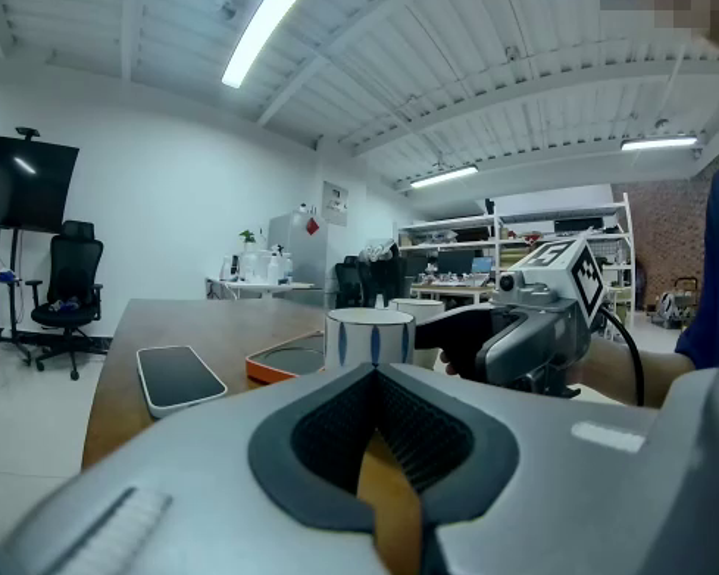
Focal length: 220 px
**The spot at (350,127) farther than the spot at (249,255) by (m)?**
The spot at (350,127) is farther by 1.0 m.

**distance camera the spot at (358,121)
Use m.**
Its depth is about 2.6 m.

**How far into the scene is the spot at (310,158), counting from the camera (m)?**
It's about 2.9 m away.

